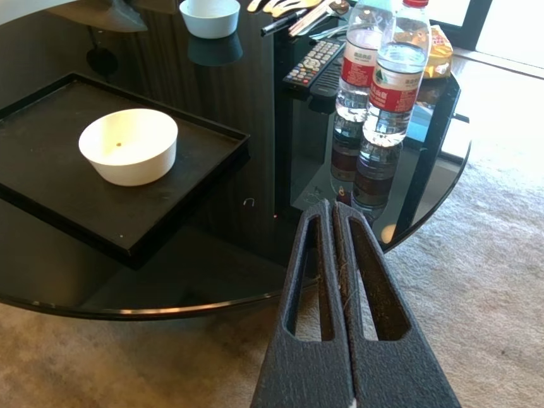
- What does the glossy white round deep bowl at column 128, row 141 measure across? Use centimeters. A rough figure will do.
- 12 cm
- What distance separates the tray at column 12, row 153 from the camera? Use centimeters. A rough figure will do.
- 55 cm
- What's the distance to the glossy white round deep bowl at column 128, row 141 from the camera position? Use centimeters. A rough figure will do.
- 56 cm
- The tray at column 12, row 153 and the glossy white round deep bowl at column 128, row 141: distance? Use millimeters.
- 154 mm
